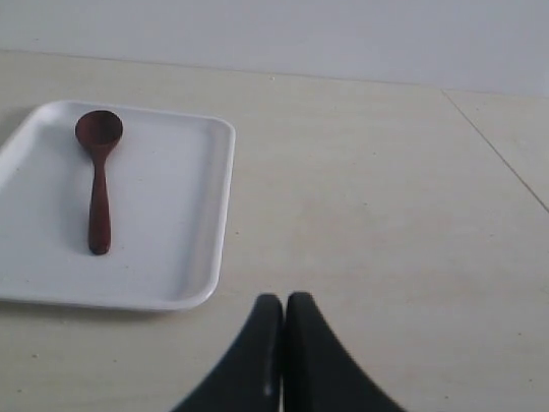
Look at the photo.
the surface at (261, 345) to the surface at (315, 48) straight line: 61 centimetres
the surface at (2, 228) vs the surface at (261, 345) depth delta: 28 centimetres
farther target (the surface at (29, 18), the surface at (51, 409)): The surface at (29, 18)
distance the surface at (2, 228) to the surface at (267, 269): 19 centimetres
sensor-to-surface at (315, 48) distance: 65 centimetres
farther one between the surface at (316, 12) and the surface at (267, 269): The surface at (316, 12)
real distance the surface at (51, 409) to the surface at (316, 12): 52 centimetres
